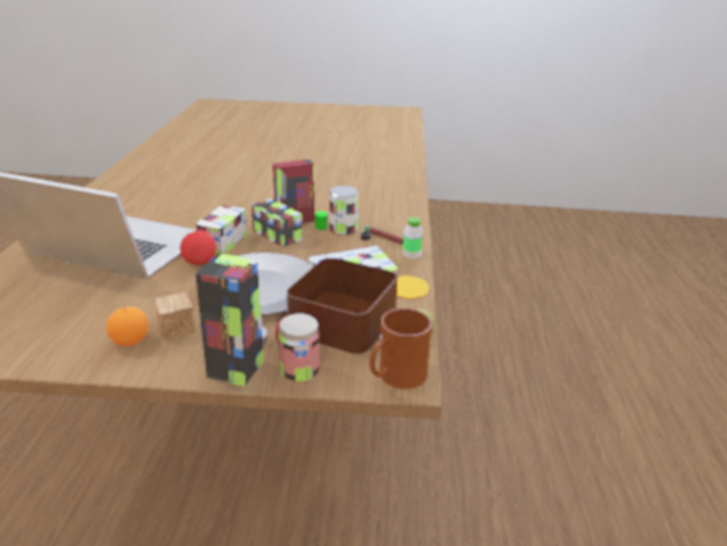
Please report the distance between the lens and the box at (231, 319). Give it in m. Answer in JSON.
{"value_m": 1.02}
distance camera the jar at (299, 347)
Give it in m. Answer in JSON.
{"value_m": 1.05}
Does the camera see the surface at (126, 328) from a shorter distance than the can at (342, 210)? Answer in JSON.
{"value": true}
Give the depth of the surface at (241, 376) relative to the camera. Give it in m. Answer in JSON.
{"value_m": 1.07}
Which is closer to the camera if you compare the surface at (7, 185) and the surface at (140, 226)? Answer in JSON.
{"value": "surface at (7, 185)"}
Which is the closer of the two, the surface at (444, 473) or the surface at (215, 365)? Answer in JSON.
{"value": "surface at (215, 365)"}
